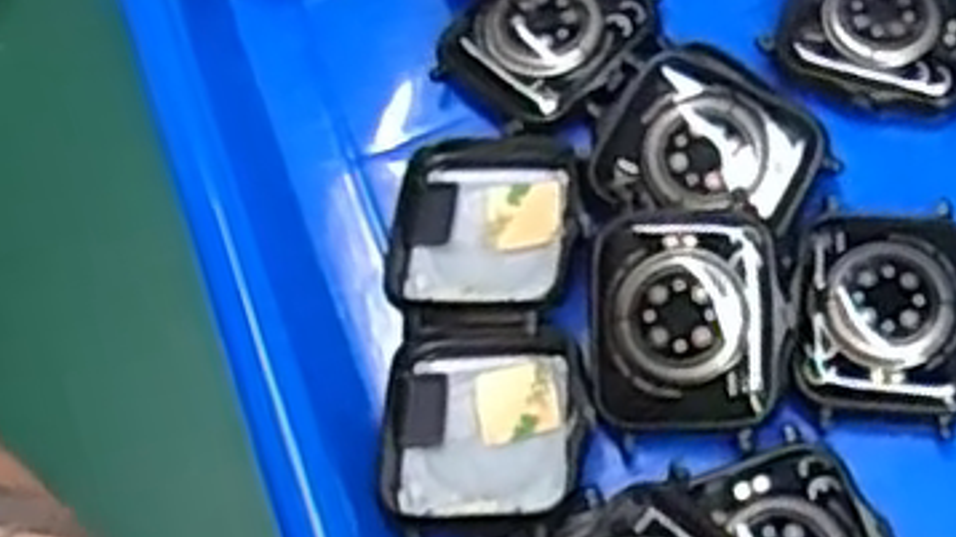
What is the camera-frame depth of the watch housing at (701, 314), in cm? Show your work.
Opposite edges: (689, 218), (689, 437)
Actual size parallel to the image plane ~ 4.2 cm
Apparent size = 437 - 218 = 219 px
Focal length ~ 1570 px
Distance from the camera = focal length * actual size / apparent size = 1570 * 4.2 / 219 = 30.1 cm
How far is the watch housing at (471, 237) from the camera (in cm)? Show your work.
Opposite edges: (390, 230), (580, 228)
Actual size parallel to the image plane ~ 3.9 cm
Apparent size = sqrt((580 - 390)**2 + (230 - 228)**2) = 190 px
Distance from the camera = focal length * actual size / apparent size = 1570 * 3.9 / 190 = 32.2 cm
